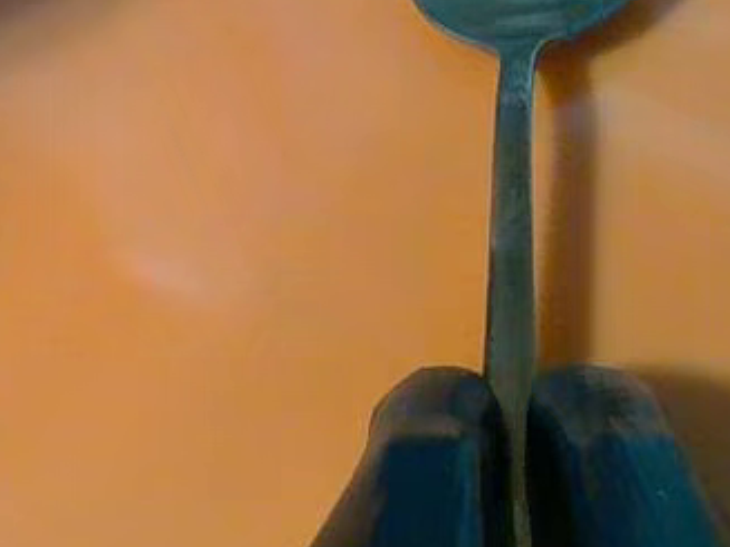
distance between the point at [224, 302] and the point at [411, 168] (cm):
3
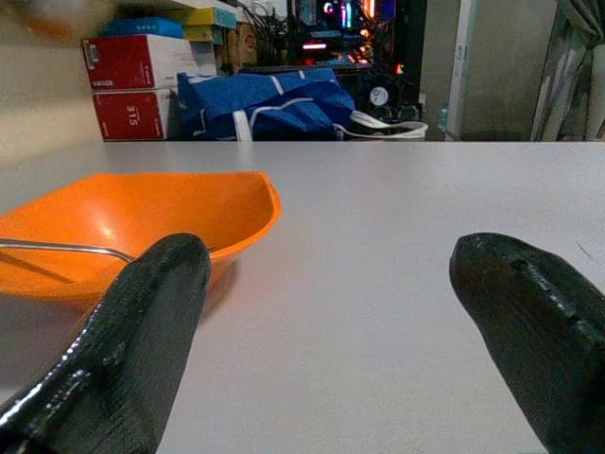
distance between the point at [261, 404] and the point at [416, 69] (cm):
112
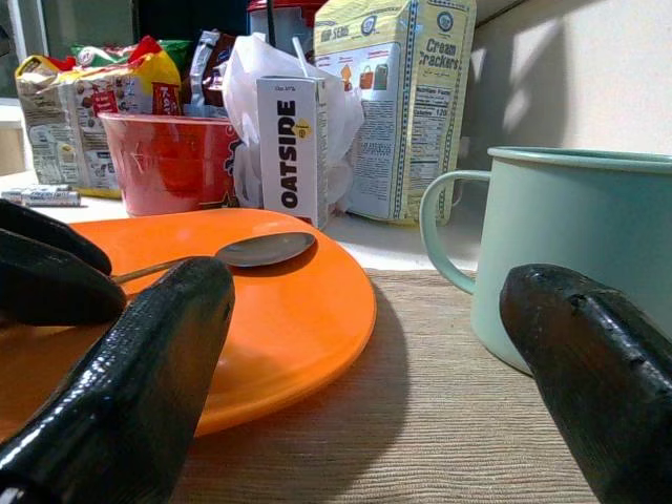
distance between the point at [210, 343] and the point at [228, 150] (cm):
28
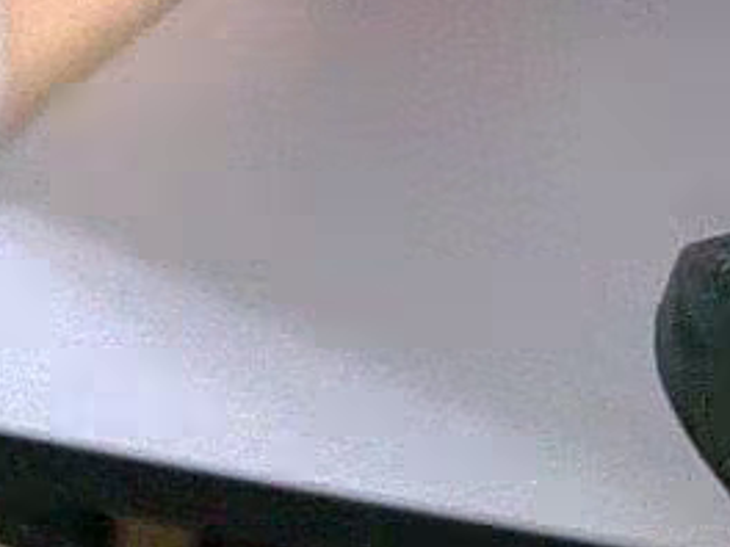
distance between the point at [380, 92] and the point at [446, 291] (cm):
15
